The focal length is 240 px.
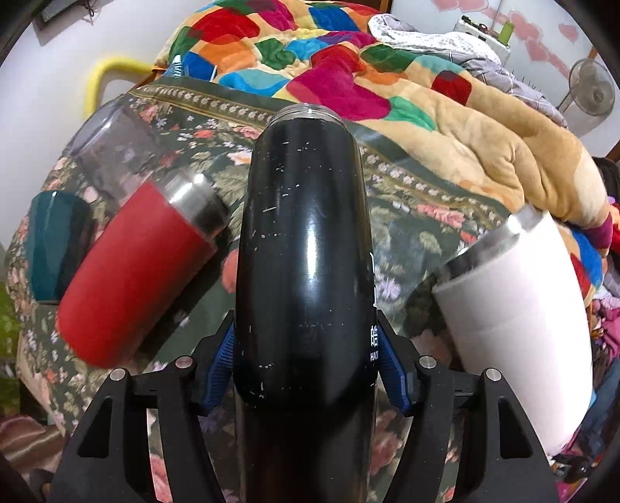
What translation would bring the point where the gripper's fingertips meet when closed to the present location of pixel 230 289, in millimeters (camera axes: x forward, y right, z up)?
(14, -46, 16)

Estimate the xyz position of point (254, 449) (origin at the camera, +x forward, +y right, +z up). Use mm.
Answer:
(68, -18, -74)

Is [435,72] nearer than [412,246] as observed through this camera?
No

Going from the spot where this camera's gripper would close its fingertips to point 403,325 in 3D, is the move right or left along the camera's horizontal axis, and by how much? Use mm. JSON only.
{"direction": "right", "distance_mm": 61}

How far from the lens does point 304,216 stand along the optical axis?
0.09 m

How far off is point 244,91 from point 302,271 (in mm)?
380

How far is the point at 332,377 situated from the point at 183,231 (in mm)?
91

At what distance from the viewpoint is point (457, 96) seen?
33.3 cm

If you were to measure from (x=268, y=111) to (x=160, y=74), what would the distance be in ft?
1.69

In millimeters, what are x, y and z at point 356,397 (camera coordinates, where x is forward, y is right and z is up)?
(75, 20, -52)

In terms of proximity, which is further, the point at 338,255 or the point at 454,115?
the point at 454,115

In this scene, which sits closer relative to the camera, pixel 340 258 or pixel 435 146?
pixel 340 258

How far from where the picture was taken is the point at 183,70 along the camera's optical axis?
33.0cm

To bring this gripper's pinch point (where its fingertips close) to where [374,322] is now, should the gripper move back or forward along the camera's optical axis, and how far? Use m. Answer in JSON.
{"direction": "back", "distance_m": 0.036}

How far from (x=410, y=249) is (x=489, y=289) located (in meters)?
0.07

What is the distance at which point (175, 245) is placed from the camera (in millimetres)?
105

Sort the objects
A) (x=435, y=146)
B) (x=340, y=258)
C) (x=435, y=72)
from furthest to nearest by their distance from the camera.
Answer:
1. (x=435, y=72)
2. (x=435, y=146)
3. (x=340, y=258)

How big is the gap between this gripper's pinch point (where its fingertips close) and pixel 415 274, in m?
0.08

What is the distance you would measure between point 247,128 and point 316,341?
332 mm

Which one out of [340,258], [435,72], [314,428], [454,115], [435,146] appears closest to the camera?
[314,428]

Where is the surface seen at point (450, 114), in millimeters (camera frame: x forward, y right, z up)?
(313, 265, 255)

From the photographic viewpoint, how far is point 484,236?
81 mm

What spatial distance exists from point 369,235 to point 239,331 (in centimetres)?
6.9

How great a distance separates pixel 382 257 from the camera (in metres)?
0.15

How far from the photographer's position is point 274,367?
76 millimetres

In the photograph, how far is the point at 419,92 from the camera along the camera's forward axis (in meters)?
0.33

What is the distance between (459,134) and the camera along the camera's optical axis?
31.1 cm
